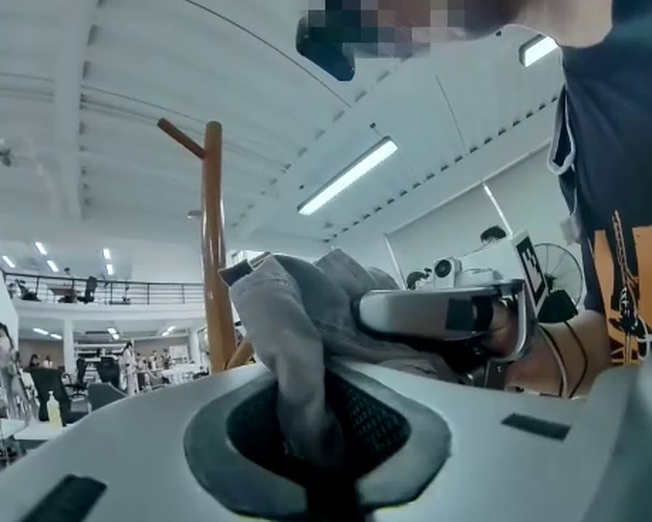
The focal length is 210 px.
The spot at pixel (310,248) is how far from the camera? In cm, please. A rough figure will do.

401 cm

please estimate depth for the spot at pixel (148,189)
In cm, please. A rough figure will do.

169 cm

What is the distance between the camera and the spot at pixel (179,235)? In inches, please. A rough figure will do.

91 in

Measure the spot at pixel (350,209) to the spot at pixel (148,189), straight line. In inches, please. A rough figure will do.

108 in

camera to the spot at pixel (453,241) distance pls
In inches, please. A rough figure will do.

121 in

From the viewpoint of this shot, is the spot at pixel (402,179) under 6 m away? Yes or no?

yes

